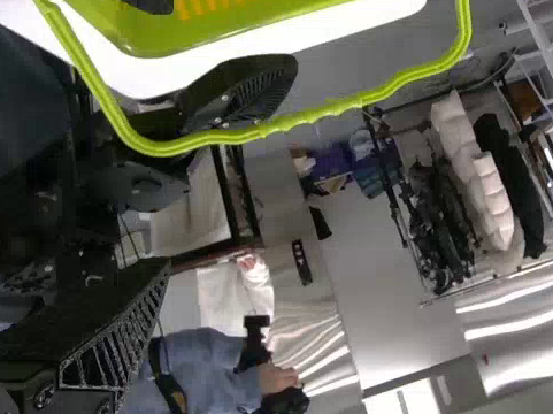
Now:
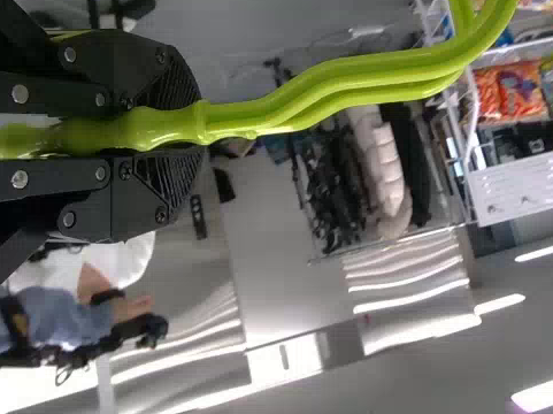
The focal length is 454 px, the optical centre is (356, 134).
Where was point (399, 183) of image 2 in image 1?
[508, 215]
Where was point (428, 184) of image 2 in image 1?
[539, 213]
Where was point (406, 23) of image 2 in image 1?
[497, 45]
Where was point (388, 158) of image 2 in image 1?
[492, 189]
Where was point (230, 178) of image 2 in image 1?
[325, 216]
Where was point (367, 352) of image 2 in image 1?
[489, 396]
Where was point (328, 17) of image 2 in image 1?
[416, 52]
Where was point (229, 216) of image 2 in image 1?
[329, 254]
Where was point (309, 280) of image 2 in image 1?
[415, 315]
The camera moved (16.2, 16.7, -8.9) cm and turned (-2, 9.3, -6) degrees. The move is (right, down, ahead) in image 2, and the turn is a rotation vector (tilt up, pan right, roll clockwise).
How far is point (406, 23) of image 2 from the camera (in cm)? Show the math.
Match in image 1: (497, 45)
Lens distortion: small
With the camera's turn undone = (497, 45) rotated by (2, -9.3, 6) degrees = (429, 43)
Parallax in x = 429 − 406 = 23 px
Pixels from centre = 429 − 356 = 73 px
Depth = (focal length × move right − pixels from centre × move ahead) ÷ parallax = (454 × 16.2 − 73 × (-8.9)) ÷ 23 = (7354.8 − (-649.7)) ÷ 23 = 8004.5 ÷ 23 = 348.0 cm
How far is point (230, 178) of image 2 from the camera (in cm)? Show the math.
Match in image 1: (325, 216)
Lens distortion: small
With the camera's turn undone = (325, 216) rotated by (2, -9.3, 6) degrees = (242, 194)
Parallax in y = 194 − 178 = 16 px
Pixels from centre = 194 − 134 = 60 px
Depth = (focal length × move down − pixels from centre × move ahead) ÷ parallax = (454 × 16.7 − 60 × (-8.9)) ÷ 16 = (7581.8 − (-534)) ÷ 16 = 8115.8 ÷ 16 = 507.2 cm
